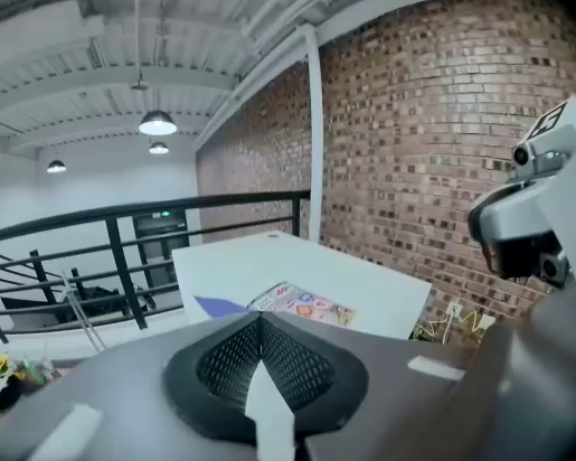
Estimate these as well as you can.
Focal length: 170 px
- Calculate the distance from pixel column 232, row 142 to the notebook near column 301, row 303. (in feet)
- roughly 10.5ft
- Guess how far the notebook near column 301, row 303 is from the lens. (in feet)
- About 1.3ft from the camera.
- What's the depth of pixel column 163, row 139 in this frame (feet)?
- Somewhere near 13.3ft.
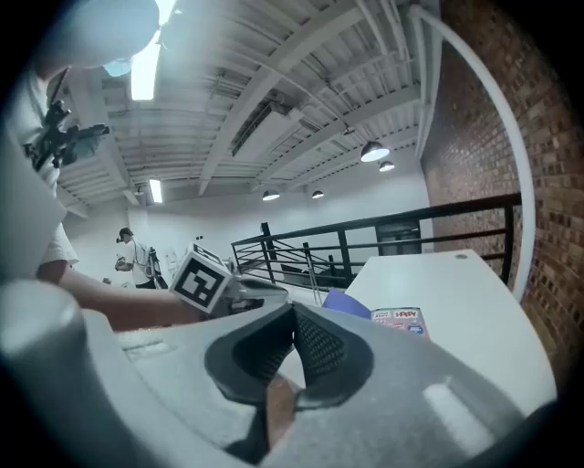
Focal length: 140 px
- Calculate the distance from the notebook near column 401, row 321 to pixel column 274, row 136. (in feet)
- roughly 9.0ft
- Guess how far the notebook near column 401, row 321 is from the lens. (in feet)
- About 0.9ft from the camera.
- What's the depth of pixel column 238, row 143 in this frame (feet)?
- Somewhere near 7.4ft.
